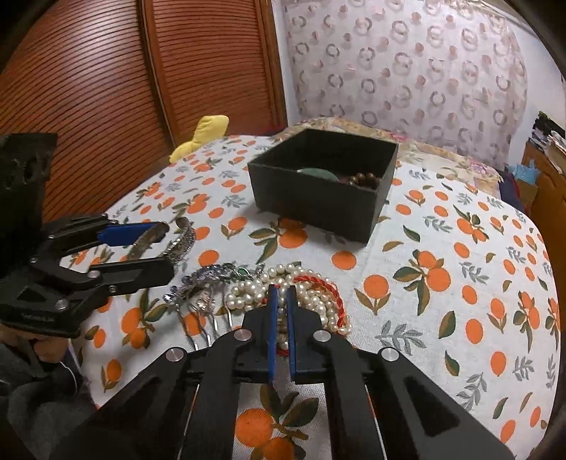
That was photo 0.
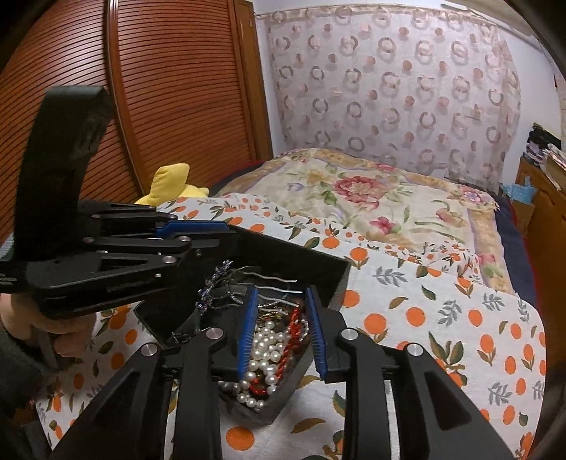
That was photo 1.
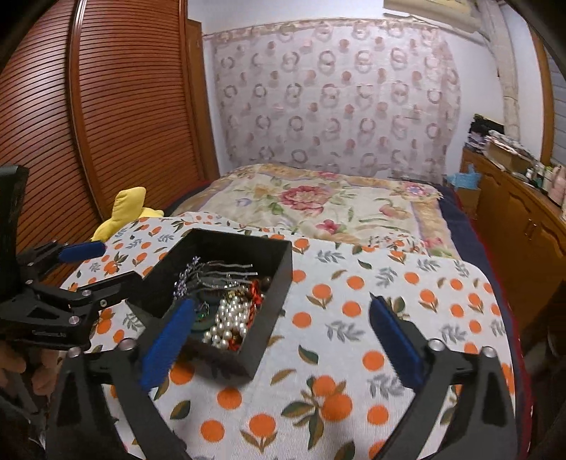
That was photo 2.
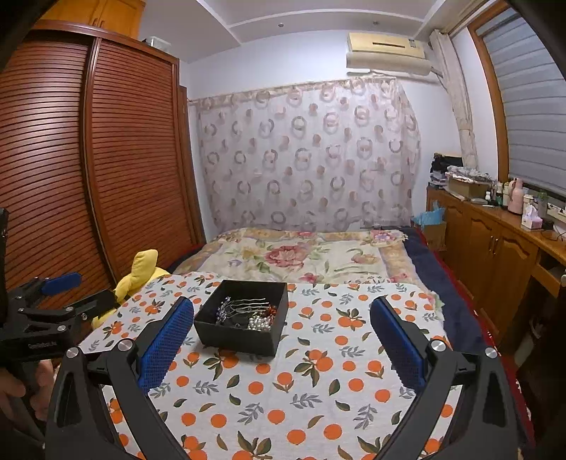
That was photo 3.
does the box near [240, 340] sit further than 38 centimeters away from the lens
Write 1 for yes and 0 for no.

0

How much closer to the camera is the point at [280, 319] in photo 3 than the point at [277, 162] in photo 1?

84.6 centimeters

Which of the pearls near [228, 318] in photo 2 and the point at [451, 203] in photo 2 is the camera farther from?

the point at [451, 203] in photo 2

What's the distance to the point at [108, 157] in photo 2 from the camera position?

roughly 63.9 centimeters

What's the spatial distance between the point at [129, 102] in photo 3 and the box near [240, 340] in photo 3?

roughly 122.8 centimeters

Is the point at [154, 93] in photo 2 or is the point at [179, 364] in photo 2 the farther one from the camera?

the point at [154, 93] in photo 2

